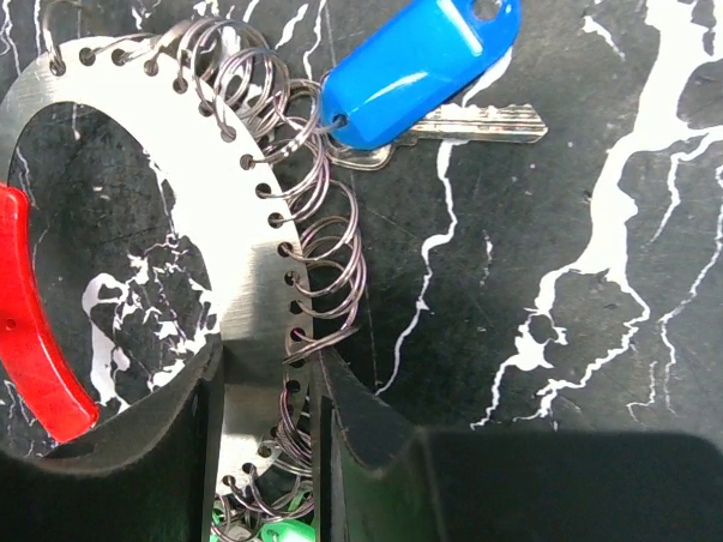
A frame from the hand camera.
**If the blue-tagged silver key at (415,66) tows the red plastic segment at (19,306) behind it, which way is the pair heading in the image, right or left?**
right

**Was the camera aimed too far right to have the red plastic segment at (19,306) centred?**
yes

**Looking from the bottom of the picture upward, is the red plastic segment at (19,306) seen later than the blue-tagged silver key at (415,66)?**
no

